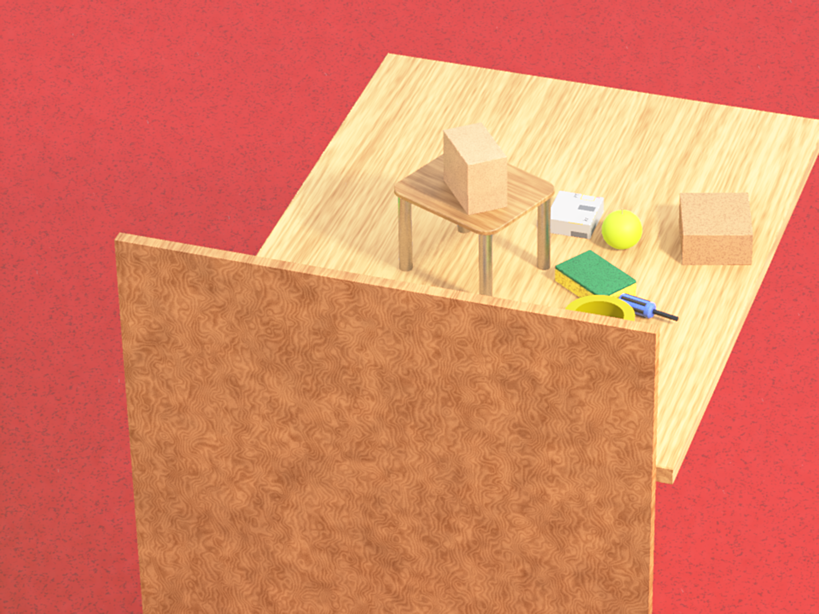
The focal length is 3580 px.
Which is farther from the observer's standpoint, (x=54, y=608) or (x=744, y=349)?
(x=744, y=349)

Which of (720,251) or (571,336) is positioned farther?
(720,251)

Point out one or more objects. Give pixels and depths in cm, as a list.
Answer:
- box (474,168): 540.5 cm

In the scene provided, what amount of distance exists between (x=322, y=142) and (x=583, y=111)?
1.652 m

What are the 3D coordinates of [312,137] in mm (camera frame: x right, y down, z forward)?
(-205, -358, 7573)

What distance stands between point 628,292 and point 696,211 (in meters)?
0.201

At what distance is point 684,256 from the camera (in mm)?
5581

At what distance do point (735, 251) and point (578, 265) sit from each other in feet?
0.816

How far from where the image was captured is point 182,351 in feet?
16.801

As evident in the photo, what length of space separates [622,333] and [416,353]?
12.20 inches

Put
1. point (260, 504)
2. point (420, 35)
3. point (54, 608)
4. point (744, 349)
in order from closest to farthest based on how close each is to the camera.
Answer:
point (260, 504) < point (54, 608) < point (744, 349) < point (420, 35)

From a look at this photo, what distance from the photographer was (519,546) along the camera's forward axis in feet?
16.801

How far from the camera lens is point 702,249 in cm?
557.3

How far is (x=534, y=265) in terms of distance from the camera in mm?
5598

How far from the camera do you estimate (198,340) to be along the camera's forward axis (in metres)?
5.100

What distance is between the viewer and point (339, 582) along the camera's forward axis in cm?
527.0

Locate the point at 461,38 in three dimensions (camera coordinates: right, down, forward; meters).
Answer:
(0.114, -0.592, 7.902)

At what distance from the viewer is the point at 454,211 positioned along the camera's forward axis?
214.95 inches
